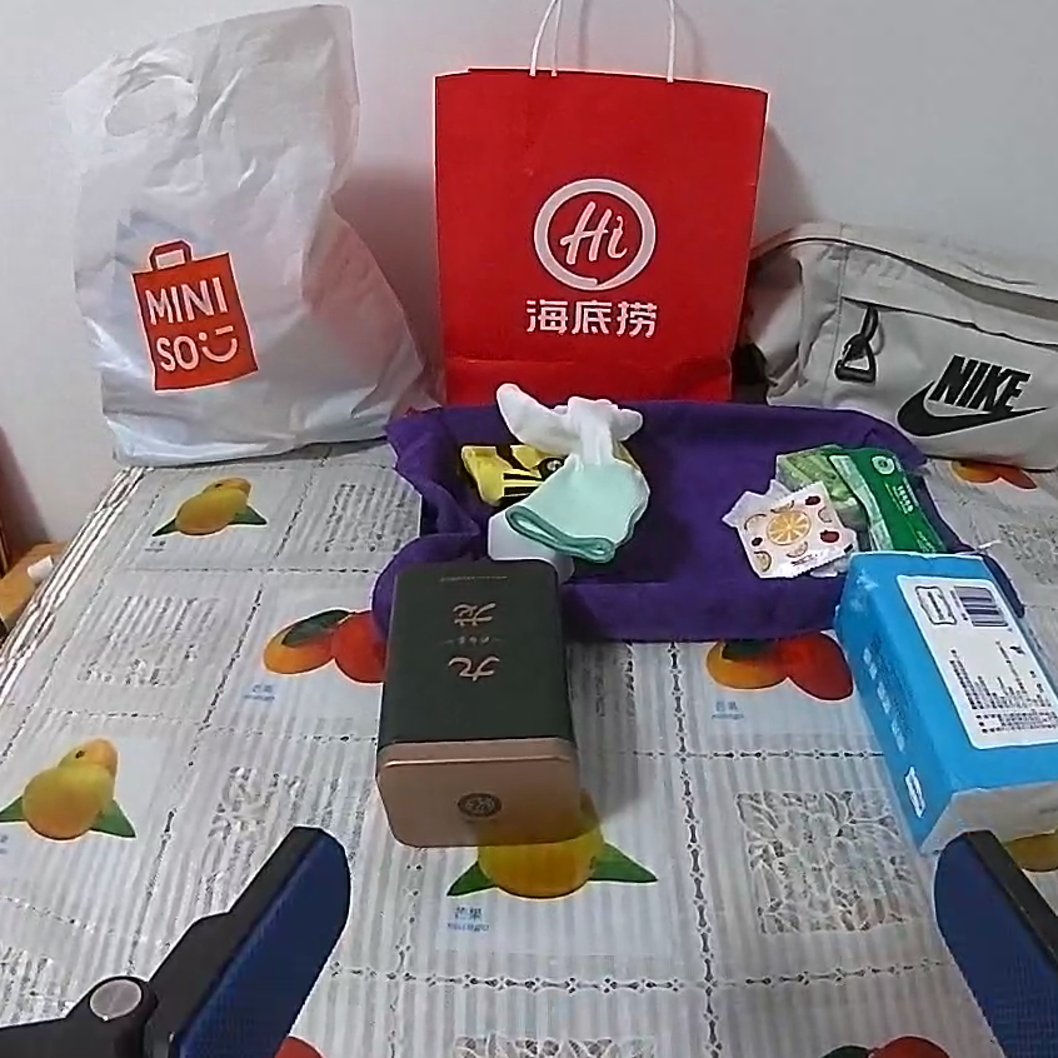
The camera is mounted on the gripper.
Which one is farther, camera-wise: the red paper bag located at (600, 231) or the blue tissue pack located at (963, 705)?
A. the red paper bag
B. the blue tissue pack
A
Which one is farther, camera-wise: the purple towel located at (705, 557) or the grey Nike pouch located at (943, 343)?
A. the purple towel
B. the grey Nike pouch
B
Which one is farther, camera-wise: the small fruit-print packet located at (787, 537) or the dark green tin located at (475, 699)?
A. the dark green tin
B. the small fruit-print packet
B
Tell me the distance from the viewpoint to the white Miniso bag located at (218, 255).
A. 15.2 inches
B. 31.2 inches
A
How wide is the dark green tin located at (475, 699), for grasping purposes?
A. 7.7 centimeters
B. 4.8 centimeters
A
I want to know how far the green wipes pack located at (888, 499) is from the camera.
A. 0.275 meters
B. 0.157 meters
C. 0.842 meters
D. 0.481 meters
D
